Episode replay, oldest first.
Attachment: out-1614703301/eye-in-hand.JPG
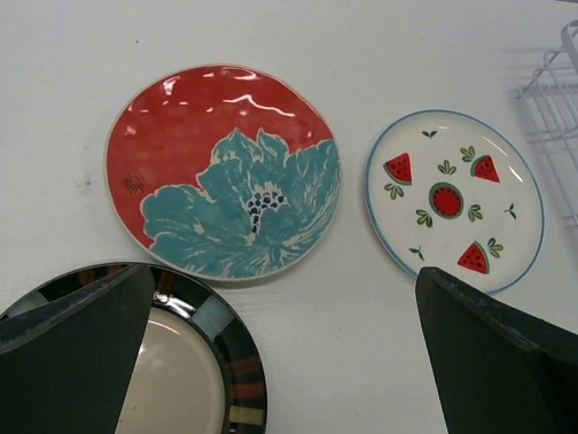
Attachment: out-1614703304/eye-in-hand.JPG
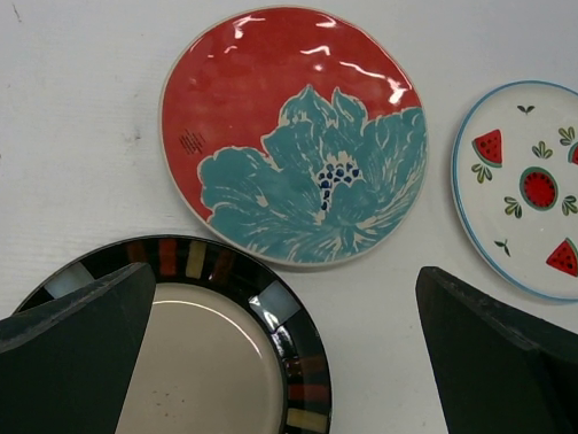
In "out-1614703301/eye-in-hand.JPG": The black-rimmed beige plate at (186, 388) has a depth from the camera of 0.361 metres.
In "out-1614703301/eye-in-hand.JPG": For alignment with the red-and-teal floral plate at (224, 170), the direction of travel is left.
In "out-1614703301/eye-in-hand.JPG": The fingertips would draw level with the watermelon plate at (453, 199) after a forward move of 0.241 metres.
